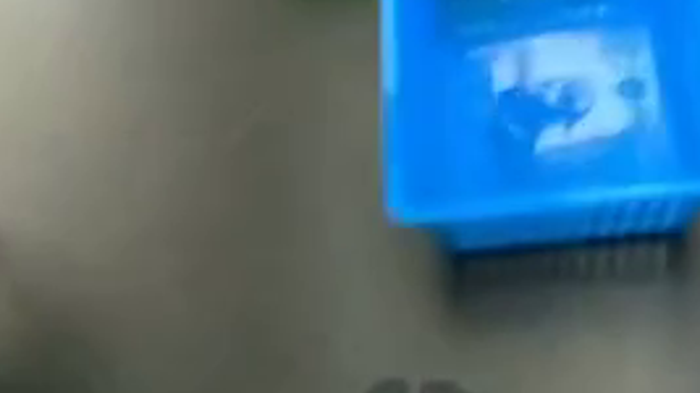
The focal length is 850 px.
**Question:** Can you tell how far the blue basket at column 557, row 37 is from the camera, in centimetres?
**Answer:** ~37 cm

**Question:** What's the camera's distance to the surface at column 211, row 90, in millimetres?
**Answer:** ~400 mm

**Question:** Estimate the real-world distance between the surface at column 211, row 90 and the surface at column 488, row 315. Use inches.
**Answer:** ~7 in

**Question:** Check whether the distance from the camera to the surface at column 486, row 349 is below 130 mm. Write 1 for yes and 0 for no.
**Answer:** 0

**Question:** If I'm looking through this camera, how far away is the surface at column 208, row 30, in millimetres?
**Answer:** ~417 mm

